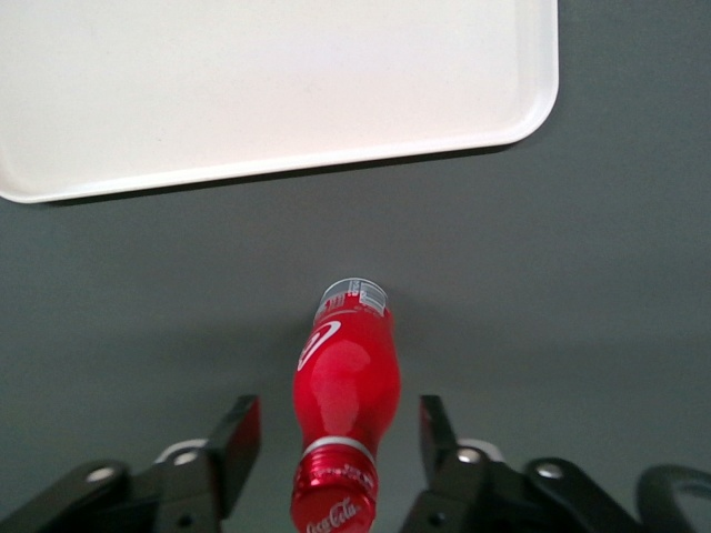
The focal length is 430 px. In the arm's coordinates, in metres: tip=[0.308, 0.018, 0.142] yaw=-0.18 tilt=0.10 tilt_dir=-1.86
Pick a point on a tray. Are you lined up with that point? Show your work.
Tray: at (129, 94)
Going straight down, the gripper lands at: (334, 413)
Gap right in the picture ≈ -0.140 m
Gap up in the picture ≈ 0.137 m
Picture right, in the arm's axes = (cos(yaw), sin(yaw)) = (cos(-0.18), sin(-0.18)) = (0.984, -0.179)
Picture up, in the arm's axes = (-sin(yaw), cos(yaw)) = (0.179, 0.984)
Move = gap right · picture right + gap up · picture up = -0.140 · (0.984, -0.179) + 0.137 · (0.179, 0.984) = (-0.113, 0.160) m
Target = tip + move = (0.308, 0.018) + (-0.113, 0.160) = (0.195, 0.178) m
Length of the move = √((-0.113)² + 0.160²) = 0.196 m
Lined up (within 0.02 m)? 0.196 ≥ 0.02, so no
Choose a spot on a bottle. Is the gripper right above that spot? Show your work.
Bottle: at (347, 380)
Going straight down, the gripper lands at: (334, 413)
Gap right in the picture ≈ 0.003 m
Gap up in the picture ≈ 0.000 m
Picture right, in the arm's axes = (cos(yaw), sin(yaw)) = (cos(-0.18), sin(-0.18)) = (0.984, -0.179)
Picture up, in the arm's axes = (-sin(yaw), cos(yaw)) = (0.179, 0.984)
Move = gap right · picture right + gap up · picture up = 0.003 · (0.984, -0.179) + 0.000 · (0.179, 0.984) = (0.003, -0.001) m
Target = tip + move = (0.308, 0.018) + (0.003, -0.001) = (0.311, 0.017) m
Length of the move = √(0.003² + (-0.001)²) = 0.003 m
Lined up (within 0.02 m)? 0.003 < 0.02, so yes
